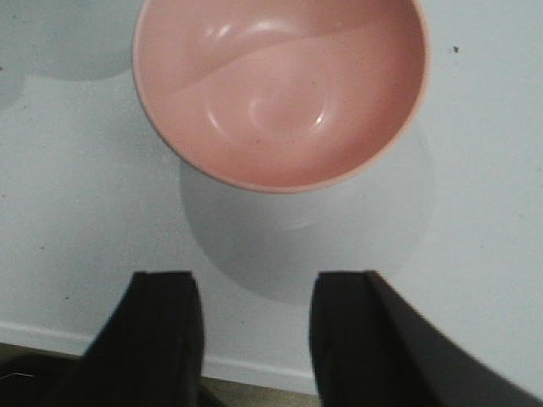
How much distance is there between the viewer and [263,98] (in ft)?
0.951

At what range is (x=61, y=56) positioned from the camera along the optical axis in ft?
0.997

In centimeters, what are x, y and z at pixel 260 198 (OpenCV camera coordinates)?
(-0.6, -0.3, 29.0)

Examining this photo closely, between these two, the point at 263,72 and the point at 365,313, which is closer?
the point at 365,313

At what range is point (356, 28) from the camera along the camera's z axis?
0.930ft

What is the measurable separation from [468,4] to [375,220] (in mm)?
139

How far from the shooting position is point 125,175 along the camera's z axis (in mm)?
292

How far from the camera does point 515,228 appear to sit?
0.955 feet

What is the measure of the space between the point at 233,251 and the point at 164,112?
0.280 feet

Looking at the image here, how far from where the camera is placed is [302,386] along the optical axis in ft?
0.899

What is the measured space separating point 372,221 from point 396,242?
0.053ft

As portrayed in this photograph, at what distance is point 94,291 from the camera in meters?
0.279

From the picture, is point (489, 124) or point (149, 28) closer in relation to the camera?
point (149, 28)

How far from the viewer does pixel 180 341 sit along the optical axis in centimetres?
8.8

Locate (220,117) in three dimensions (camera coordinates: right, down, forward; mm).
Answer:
(-26, -44, 274)

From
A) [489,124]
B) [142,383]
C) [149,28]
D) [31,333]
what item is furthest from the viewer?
[489,124]

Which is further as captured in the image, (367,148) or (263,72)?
(263,72)

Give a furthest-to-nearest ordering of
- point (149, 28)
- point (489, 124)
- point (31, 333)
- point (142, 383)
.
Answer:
point (489, 124) > point (31, 333) > point (149, 28) > point (142, 383)

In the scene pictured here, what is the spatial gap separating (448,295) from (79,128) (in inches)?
8.43

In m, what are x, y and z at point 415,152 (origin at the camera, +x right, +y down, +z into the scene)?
(0.077, -0.028, 0.298)

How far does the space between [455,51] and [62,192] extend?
0.758 feet

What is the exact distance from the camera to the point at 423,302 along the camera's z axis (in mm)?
282

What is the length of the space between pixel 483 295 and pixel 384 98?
0.111 meters
